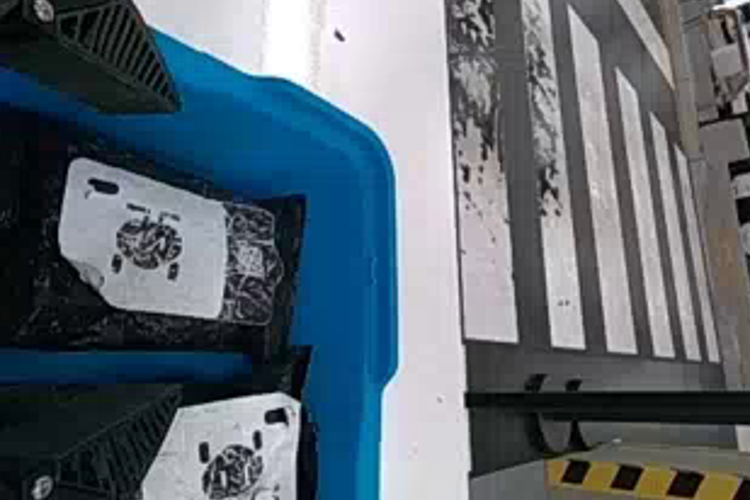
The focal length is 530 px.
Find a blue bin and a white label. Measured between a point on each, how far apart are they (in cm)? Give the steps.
Blue bin: at (258, 134), depth ≈ 23.5 cm
White label: at (141, 231), depth ≈ 20.5 cm
Offset in the image plane ≈ 5.9 cm
Depth offset = 23.5 - 20.5 = 3.0 cm
Distance = √(offset in the image plane² + depth offset²) = √(5.9² + 3.0²) = 6.6 cm
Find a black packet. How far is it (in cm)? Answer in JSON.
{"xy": [27, 307], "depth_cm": 17.7}
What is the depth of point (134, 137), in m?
0.226
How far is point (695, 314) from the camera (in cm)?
468.4
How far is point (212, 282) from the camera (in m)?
0.223
